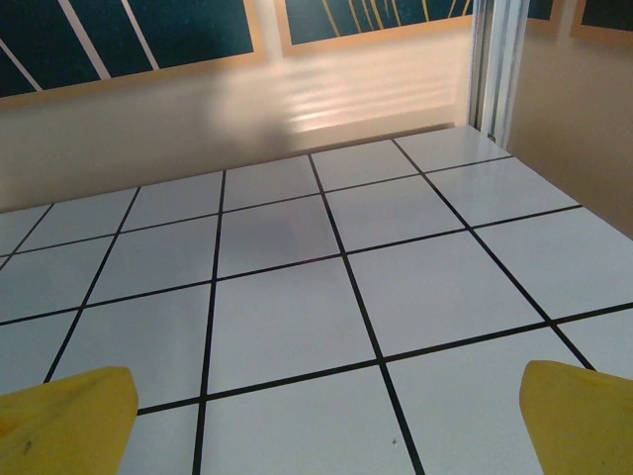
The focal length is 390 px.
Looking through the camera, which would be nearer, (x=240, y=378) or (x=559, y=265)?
(x=240, y=378)

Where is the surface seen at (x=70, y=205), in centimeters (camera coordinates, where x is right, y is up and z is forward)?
(-27.6, 4.1, 43.5)

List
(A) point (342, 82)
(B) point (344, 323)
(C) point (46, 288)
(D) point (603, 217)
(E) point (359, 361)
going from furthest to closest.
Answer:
(A) point (342, 82) > (D) point (603, 217) > (C) point (46, 288) > (B) point (344, 323) > (E) point (359, 361)

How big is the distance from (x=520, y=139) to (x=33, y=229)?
1.780 feet

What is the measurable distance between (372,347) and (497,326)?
0.074 m

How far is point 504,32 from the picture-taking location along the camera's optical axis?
0.423m

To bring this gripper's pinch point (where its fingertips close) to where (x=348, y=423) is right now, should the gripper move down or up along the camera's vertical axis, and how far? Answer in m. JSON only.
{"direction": "down", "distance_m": 0.055}

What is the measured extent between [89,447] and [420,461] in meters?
0.143

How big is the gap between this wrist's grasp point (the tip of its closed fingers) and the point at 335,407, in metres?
0.117

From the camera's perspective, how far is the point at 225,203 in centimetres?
38.9

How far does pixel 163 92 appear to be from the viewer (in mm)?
434

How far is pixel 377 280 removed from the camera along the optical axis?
271 mm

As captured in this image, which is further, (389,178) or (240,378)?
(389,178)

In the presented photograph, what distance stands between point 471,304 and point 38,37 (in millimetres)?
475

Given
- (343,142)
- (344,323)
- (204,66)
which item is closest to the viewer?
(344,323)

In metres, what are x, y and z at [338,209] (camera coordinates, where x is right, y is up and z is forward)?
(0.020, 0.029, 0.353)

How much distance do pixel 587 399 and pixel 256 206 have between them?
0.329m

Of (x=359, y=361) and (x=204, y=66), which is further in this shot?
(x=204, y=66)

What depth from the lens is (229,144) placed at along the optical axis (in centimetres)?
47.5

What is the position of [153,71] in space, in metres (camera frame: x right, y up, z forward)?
(-0.177, 0.185, 0.423)

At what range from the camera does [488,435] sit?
0.581ft

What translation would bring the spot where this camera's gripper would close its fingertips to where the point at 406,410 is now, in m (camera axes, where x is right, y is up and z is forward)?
(0.042, -0.049, 0.099)

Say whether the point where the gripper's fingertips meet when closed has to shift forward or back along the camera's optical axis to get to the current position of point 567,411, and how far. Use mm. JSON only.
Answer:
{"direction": "back", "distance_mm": 17}

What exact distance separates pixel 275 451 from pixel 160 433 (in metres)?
0.063

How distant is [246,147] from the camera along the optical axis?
1.574ft

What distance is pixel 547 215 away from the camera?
30.5 centimetres

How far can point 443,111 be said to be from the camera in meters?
0.495
